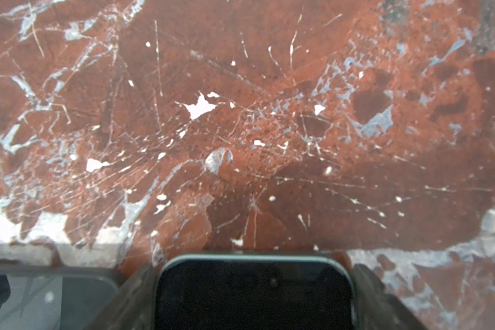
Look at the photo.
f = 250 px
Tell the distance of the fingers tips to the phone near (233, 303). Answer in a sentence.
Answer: The gap between the jaw tips and the phone near (233, 303) is about 1.1 centimetres.
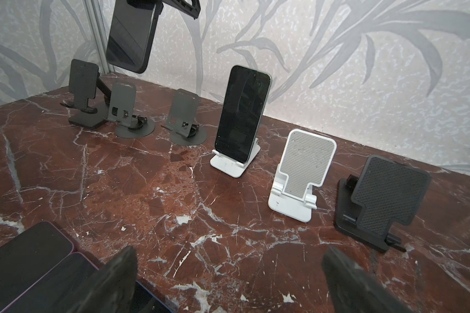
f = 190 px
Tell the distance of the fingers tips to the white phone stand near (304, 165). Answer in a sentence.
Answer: The gap between the jaw tips and the white phone stand near (304, 165) is about 21.7 centimetres.
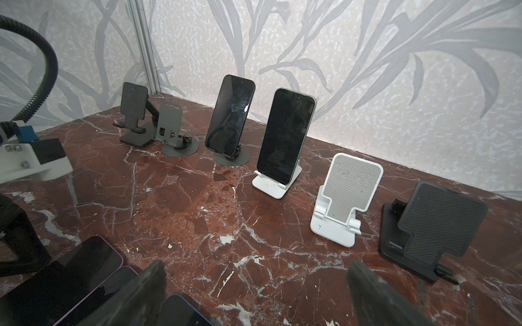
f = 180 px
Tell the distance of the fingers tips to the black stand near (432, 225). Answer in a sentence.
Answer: The gap between the jaw tips and the black stand near (432, 225) is about 26.5 centimetres.
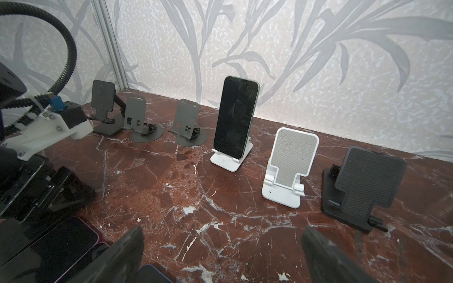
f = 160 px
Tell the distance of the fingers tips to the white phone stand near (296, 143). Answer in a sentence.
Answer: The gap between the jaw tips and the white phone stand near (296, 143) is about 21.7 centimetres.
